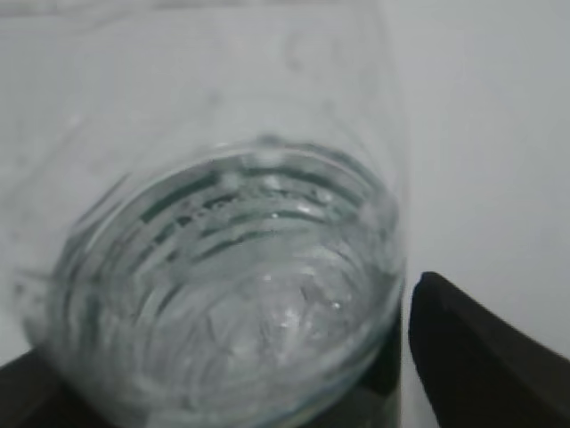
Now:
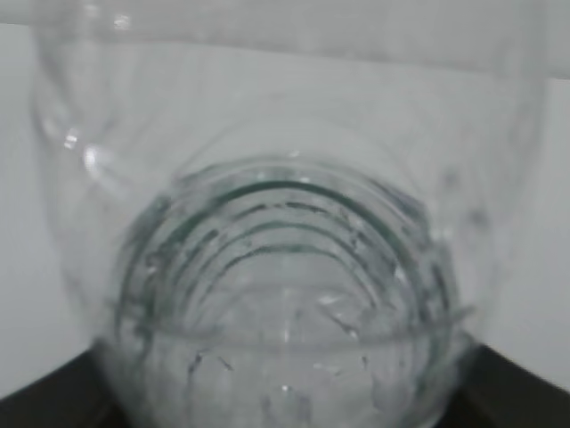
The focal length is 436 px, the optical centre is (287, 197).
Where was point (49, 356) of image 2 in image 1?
out of view
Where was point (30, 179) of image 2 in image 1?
out of view
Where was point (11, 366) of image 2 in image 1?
out of view
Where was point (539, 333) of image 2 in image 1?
out of view
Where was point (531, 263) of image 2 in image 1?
out of view
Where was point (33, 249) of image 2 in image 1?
out of view
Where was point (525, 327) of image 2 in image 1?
out of view
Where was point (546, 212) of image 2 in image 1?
out of view
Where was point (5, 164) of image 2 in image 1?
out of view
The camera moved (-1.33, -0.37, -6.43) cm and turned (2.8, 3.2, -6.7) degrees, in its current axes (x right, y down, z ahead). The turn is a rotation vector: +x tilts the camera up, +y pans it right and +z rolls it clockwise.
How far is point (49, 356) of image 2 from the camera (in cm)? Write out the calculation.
Same point in image 1: out of view, so can't triangulate
Depth ≈ 20.8 cm
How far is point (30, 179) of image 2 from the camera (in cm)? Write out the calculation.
Same point in image 1: out of view, so can't triangulate
Depth ≈ 30.7 cm
